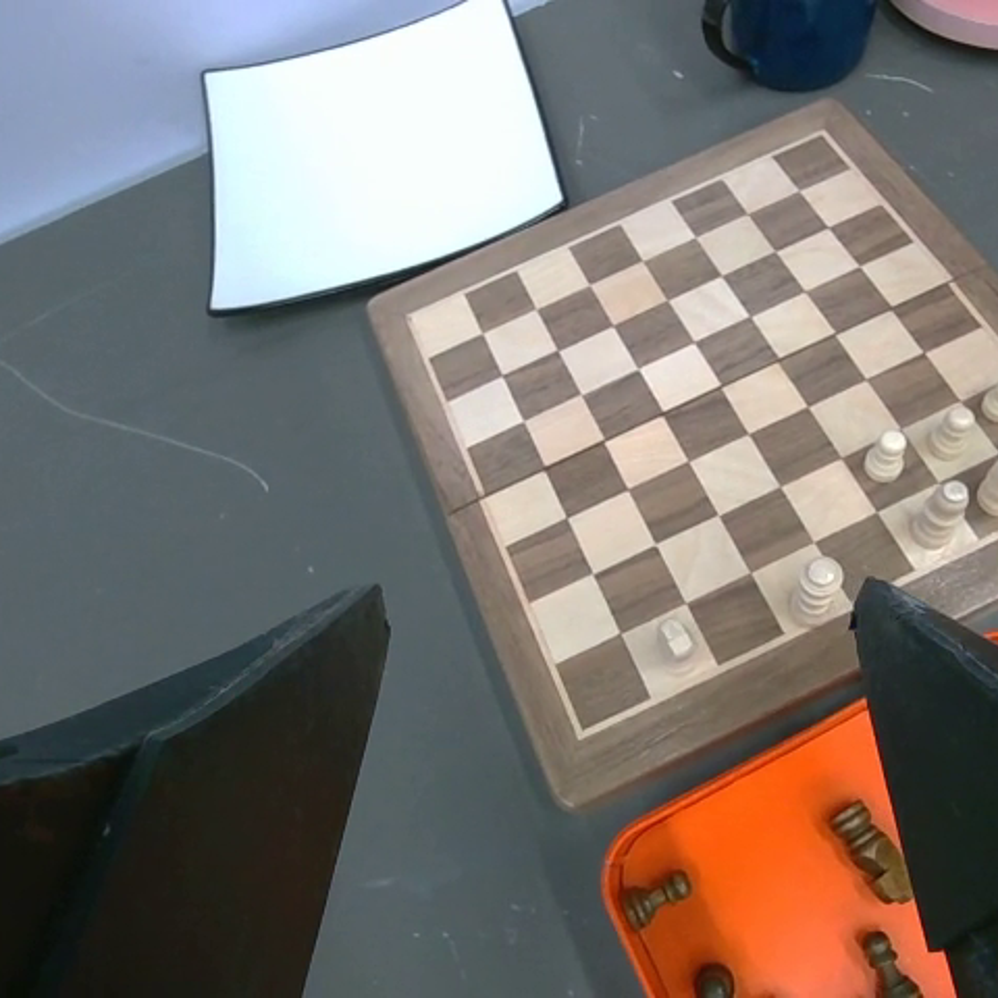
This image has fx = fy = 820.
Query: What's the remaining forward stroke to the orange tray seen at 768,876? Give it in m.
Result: Approximately 0.011 m
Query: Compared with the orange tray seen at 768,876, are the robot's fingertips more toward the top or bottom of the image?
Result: Top
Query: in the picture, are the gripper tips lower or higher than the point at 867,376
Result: Lower
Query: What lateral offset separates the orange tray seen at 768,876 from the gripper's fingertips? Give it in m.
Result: 0.061 m right
